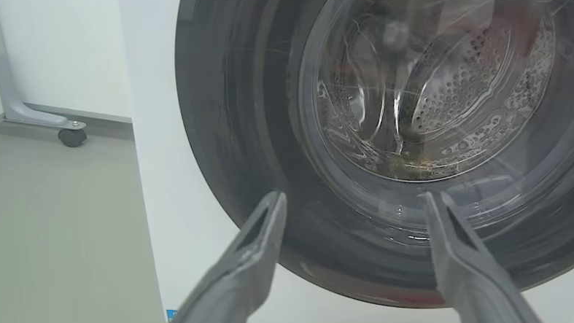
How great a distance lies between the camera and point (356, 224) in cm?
39.4

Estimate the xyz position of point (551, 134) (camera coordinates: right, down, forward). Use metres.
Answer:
(0.286, -0.032, 0.343)

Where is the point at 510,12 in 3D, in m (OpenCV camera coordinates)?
(0.204, -0.140, 0.304)

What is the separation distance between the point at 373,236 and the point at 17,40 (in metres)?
1.23

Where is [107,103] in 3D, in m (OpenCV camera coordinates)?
(-0.554, -0.179, 1.233)

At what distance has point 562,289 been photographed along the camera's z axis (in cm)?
43.2

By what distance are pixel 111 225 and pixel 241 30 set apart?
675mm

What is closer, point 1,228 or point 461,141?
point 461,141

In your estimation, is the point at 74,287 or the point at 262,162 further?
the point at 74,287

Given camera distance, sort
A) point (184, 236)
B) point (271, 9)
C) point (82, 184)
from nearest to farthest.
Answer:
point (271, 9), point (184, 236), point (82, 184)

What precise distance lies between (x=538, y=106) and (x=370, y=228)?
227 mm

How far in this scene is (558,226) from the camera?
35.6cm

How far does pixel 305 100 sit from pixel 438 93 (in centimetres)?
14.4

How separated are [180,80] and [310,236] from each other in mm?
203

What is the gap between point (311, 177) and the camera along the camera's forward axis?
38.6 cm

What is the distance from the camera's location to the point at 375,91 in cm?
37.2

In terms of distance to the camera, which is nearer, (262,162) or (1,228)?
(262,162)

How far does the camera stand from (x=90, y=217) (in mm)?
854

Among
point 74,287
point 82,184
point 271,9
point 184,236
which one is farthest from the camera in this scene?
point 82,184

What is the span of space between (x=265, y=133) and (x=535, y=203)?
0.31 meters

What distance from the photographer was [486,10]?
310 millimetres

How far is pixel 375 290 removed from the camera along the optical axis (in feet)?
1.31

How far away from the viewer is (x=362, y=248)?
0.40 m
